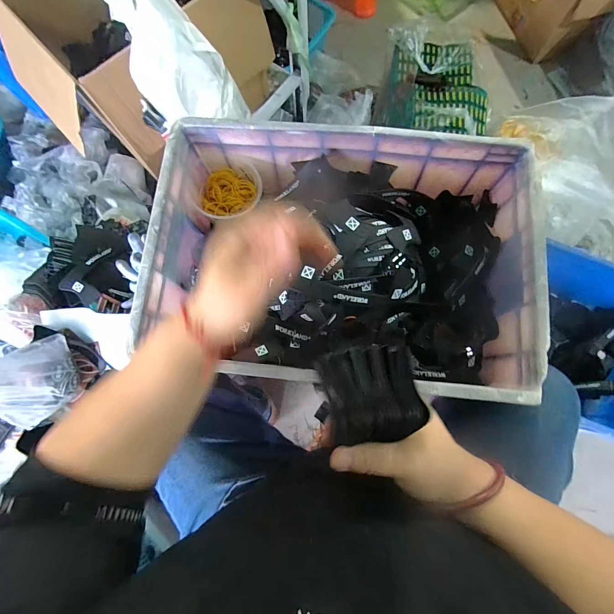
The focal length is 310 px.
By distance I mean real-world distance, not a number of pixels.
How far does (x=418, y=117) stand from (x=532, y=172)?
42.3cm

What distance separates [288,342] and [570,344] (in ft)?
2.512

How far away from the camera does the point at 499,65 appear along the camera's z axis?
103.3 centimetres

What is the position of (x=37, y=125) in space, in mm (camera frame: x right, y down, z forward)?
(-787, -529, 961)

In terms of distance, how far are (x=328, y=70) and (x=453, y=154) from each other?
0.813 metres

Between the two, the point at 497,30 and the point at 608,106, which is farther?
the point at 497,30

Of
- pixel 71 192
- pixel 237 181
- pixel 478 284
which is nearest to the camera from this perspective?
pixel 478 284

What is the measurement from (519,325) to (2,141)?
137.8 centimetres

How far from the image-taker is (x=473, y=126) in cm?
73.8

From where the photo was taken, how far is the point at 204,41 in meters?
0.465

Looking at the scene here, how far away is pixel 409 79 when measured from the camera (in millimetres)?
782

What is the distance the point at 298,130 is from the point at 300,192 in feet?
0.351

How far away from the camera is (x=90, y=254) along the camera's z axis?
61.4 cm

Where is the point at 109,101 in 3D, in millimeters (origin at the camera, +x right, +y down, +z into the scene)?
(-372, -388, 617)

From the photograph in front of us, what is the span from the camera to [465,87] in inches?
30.13

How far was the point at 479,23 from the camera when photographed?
1.143 m

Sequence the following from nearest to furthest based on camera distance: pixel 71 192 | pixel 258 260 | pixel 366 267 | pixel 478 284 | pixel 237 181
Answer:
pixel 258 260
pixel 366 267
pixel 478 284
pixel 237 181
pixel 71 192

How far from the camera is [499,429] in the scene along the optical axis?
0.410m

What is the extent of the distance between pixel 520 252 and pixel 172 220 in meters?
0.488

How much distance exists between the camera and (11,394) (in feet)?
1.745

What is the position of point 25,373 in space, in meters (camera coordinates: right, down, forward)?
(-0.500, 0.120, 0.570)

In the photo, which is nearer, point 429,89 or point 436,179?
point 436,179

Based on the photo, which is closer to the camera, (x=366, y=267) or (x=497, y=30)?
(x=366, y=267)
